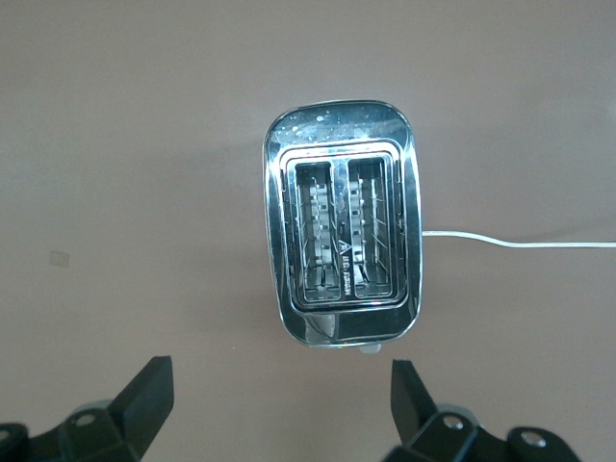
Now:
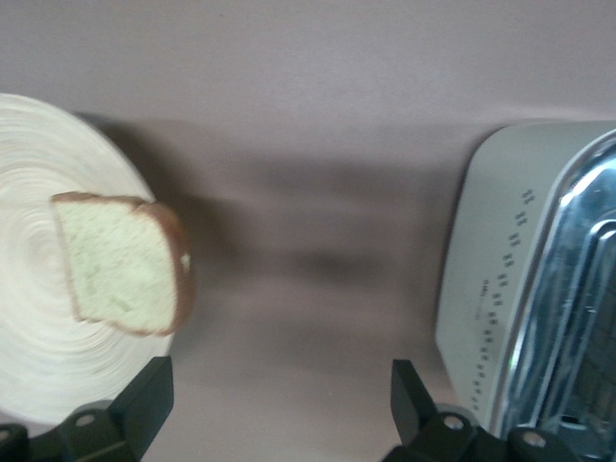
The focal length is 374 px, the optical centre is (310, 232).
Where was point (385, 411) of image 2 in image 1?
[276, 352]
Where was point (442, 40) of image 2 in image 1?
[248, 90]
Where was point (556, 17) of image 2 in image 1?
[309, 68]
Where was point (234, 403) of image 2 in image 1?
hidden
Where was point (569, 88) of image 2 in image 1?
hidden
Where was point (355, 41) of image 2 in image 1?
[196, 99]
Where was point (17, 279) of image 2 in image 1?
out of view
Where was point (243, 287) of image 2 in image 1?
[155, 275]
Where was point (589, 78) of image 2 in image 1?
[339, 98]
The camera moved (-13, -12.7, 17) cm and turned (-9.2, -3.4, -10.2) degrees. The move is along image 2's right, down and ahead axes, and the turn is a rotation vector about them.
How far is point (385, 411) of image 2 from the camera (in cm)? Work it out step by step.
In image 1: (276, 352)
Lens distortion: small
Without the rotation = (276, 352) rotated by (9.2, 3.4, 10.2) degrees = (284, 283)
Disparity in y = 283 - 411 = -128 px
Pixels from centre = 283 - 232 = 51 px
Depth = (focal length × move down - pixels from centre × move ahead) / disparity = (374 × (-12.7) - 51 × 17) / (-128) = (-4749.8 - 867) / (-128) = -5616.8 / (-128) = 43.9 cm
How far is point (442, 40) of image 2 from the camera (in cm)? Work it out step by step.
In image 1: (248, 90)
Lens distortion: small
Without the rotation = (248, 90) rotated by (9.2, 3.4, 10.2) degrees = (300, 10)
Disparity in x = 300 - 442 = -142 px
Pixels from centre = 300 - 310 = -10 px
Depth = (focal length × move right - pixels from centre × move ahead) / disparity = (374 × (-13) - (-10) × 17) / (-142) = (-4862 - (-170)) / (-142) = -4692 / (-142) = 33.0 cm
